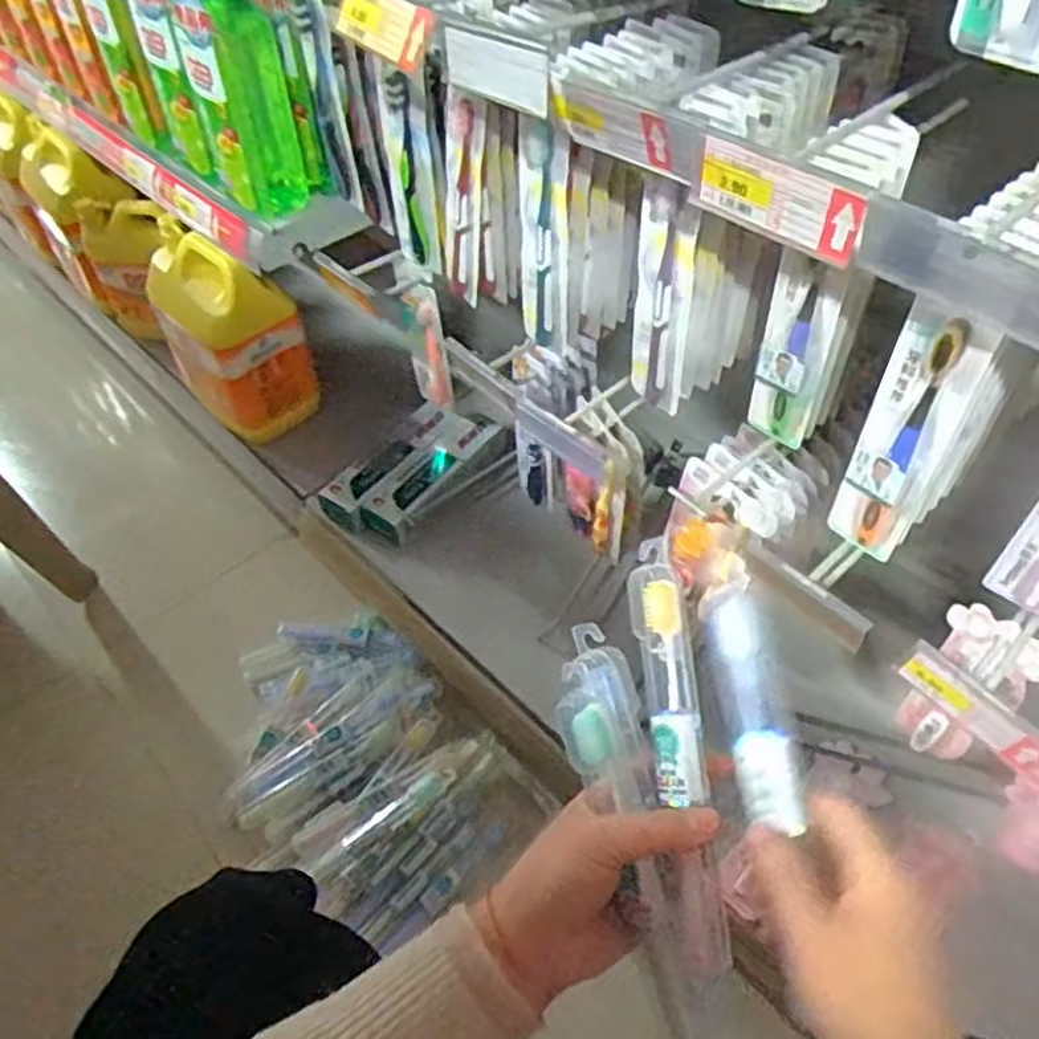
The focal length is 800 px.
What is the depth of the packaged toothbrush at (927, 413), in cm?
49.9
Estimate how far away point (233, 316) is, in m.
1.046
